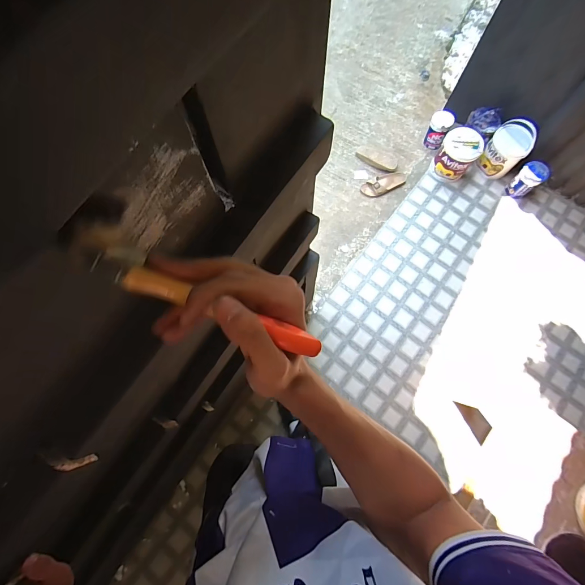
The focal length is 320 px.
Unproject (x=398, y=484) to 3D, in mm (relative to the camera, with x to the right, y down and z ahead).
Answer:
(103, 187, 309)

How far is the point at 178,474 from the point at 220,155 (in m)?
1.35

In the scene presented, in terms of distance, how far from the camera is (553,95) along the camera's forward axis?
1.37 meters

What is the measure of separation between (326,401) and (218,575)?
0.27 m

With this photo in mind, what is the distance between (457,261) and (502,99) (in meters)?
0.79

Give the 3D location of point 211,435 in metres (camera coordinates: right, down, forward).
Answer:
(-0.349, 0.617, 1.361)

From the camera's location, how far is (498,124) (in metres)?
1.56

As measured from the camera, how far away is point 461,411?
1.41 m

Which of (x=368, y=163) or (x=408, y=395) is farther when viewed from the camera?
(x=368, y=163)

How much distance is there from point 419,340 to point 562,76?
1.25 metres

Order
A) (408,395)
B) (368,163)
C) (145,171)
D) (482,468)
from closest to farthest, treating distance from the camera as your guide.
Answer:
1. (145,171)
2. (482,468)
3. (408,395)
4. (368,163)

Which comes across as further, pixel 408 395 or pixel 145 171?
pixel 408 395

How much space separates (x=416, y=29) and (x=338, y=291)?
6.314 feet

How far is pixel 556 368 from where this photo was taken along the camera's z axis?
1.49m

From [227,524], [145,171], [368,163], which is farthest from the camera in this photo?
[368,163]

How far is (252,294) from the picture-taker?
0.691ft

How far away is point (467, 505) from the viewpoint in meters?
0.92

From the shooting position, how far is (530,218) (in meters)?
1.67

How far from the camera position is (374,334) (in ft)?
4.92

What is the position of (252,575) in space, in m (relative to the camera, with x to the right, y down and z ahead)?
(-0.040, 0.286, 0.320)

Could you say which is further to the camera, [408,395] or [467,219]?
[467,219]

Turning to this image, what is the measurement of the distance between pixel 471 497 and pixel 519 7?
5.994 ft

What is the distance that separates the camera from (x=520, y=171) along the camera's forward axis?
5.203 feet
